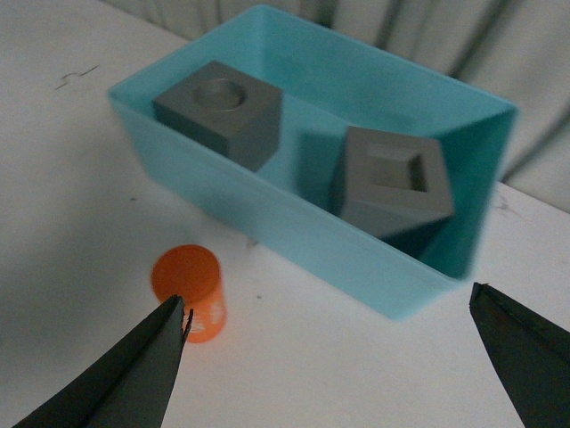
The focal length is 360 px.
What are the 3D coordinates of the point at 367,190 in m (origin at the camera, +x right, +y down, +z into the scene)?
(0.067, -0.023, 0.292)

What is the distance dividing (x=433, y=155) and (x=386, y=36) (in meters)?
0.16

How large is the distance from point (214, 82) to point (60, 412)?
0.34 m

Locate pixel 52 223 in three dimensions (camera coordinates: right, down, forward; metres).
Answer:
(-0.223, 0.005, 0.336)

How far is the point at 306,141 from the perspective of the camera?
1.424 ft

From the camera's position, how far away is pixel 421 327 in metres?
0.31

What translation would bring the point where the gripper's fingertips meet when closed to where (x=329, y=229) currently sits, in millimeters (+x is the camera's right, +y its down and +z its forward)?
(23, -14, 153)

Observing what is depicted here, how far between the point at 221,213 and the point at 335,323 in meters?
0.15

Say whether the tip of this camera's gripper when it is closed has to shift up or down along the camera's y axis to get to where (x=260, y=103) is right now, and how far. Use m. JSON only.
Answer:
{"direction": "up", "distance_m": 0.132}

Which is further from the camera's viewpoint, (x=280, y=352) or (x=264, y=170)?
(x=264, y=170)

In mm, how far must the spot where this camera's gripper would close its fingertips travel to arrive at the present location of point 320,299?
225

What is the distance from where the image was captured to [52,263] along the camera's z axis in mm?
312

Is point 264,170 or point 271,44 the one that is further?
point 271,44

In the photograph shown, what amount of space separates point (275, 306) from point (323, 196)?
0.14 metres

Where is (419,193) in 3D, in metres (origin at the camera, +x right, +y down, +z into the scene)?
(0.110, -0.020, 0.292)

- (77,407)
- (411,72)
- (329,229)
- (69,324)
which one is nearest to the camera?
(77,407)

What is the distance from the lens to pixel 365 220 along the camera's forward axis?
0.30 metres

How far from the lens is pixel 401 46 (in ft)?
1.25

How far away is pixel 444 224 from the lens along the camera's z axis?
290 mm

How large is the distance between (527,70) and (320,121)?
224 mm

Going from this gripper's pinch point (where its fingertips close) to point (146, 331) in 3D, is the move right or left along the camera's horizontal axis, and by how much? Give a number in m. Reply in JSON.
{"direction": "left", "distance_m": 0.040}

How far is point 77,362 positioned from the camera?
0.27 metres

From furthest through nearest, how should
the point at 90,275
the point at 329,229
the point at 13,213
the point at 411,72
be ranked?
the point at 411,72, the point at 13,213, the point at 90,275, the point at 329,229

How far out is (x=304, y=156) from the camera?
0.42 meters

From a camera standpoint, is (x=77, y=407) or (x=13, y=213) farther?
(x=13, y=213)

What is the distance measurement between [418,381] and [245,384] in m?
0.14

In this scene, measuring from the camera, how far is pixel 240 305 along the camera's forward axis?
0.31m
